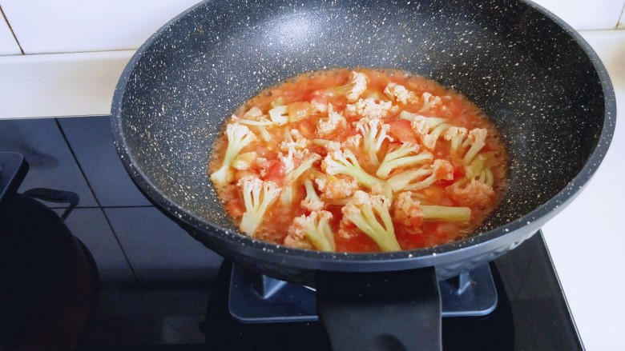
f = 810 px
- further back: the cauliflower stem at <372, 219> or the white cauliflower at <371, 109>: The white cauliflower
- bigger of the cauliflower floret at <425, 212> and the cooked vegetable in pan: The cooked vegetable in pan
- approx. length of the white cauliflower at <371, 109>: 3.9 centimeters
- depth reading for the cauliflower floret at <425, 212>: 52.2 centimeters
